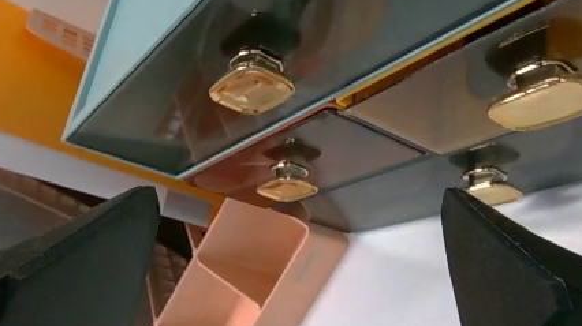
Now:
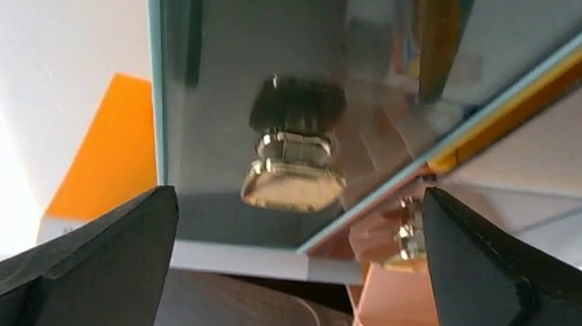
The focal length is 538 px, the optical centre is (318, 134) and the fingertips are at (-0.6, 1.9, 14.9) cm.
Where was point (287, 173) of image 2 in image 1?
[257, 76]
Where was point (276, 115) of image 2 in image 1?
[253, 39]
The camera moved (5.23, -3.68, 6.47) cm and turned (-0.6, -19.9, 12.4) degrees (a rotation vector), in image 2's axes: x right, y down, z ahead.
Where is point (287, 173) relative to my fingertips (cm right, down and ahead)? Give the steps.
In image 1: (257, 76)
Lens distortion: small
With the camera's turn undone = (257, 76) rotated by (0.6, 19.9, -12.4) degrees = (433, 63)
Shift in x = 433 - 287 = 146 px
Pixels from centre = 433 - 318 = 115 px
Depth = (focal length * move right - pixels from centre * move ahead) / shift = (538 * 5.23 - 115 * 6.47) / 146 = (2813.74 - 744.05) / 146 = 2069.69 / 146 = 14.2 cm
Right of the camera = (x - centre x) * depth / focal length = (287 - 318) * 14.2 / 538 = -0.8 cm
Down from the camera = (y - centre y) * depth / focal length = (173 - 134) * 14.2 / 538 = 1.0 cm
Offset = (right, down, depth) - fingertips = (-0.8, 1.0, 14.2) - (-0.6, 1.9, 14.9) = (-0.2, -0.9, -0.7) cm
Between the fingers? maybe
